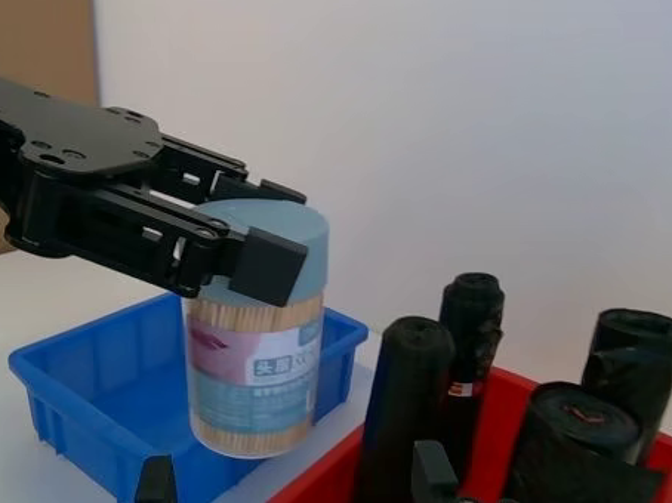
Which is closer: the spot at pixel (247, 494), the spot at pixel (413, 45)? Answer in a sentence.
The spot at pixel (247, 494) is in front.
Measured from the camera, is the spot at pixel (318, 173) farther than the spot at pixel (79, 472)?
yes
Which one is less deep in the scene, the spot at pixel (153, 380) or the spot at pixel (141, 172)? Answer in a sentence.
It's the spot at pixel (141, 172).
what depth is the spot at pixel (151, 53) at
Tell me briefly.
Approximately 74.4 centimetres.
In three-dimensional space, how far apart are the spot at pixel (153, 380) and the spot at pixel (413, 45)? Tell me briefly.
Approximately 38.4 centimetres.
